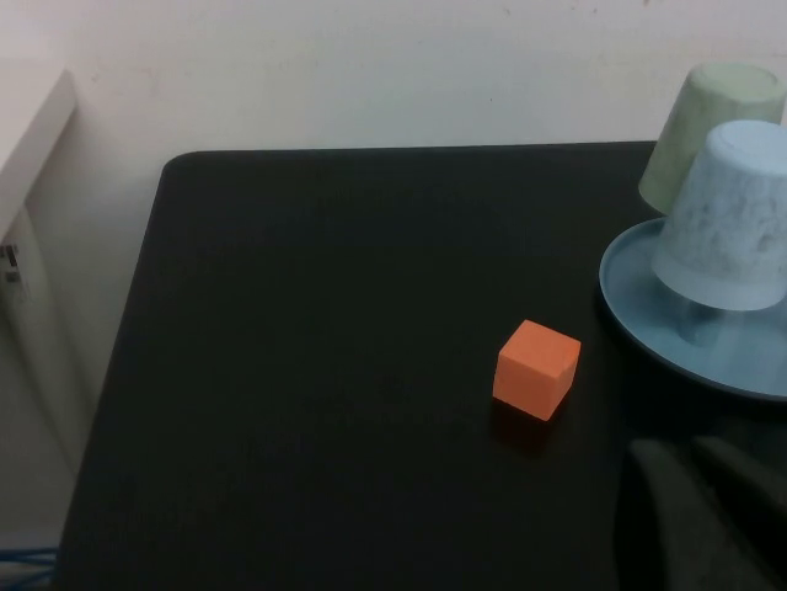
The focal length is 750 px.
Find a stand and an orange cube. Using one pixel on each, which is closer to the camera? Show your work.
Stand: at (638, 320), depth ~ 50.3 cm
Orange cube: at (539, 369), depth ~ 42.4 cm
Comparison: 42.4 < 50.3
Closer to the camera: orange cube
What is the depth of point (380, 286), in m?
0.536
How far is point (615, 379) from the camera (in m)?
0.467
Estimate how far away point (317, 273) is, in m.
0.546
